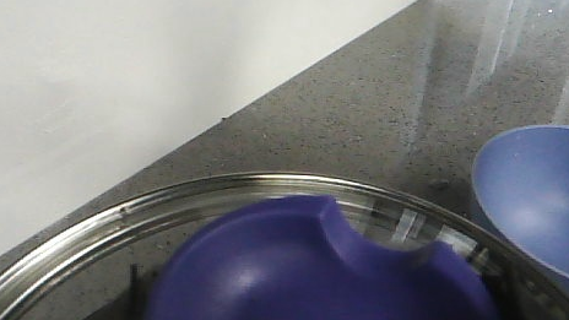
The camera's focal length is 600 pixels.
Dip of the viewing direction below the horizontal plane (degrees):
40°
